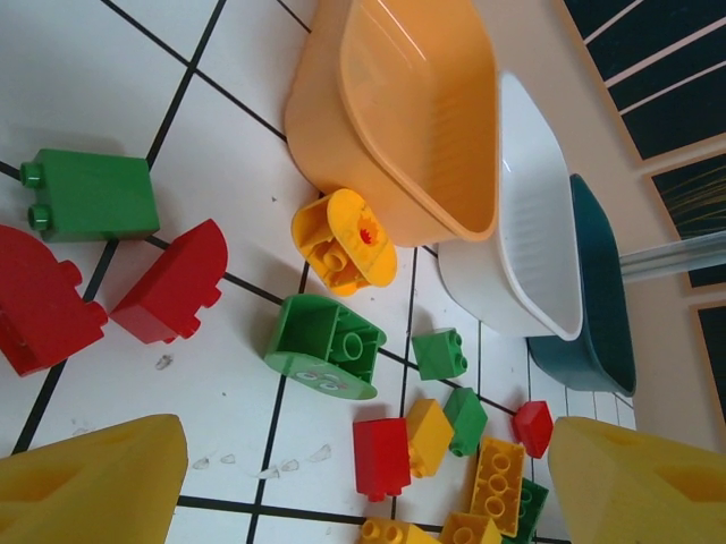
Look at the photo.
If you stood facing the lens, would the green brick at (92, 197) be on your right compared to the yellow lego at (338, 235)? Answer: Yes
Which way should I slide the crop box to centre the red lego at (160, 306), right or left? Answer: Left
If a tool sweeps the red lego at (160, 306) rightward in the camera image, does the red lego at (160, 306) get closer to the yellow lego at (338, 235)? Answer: Yes
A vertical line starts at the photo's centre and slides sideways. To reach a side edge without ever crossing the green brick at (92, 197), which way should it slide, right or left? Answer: Right
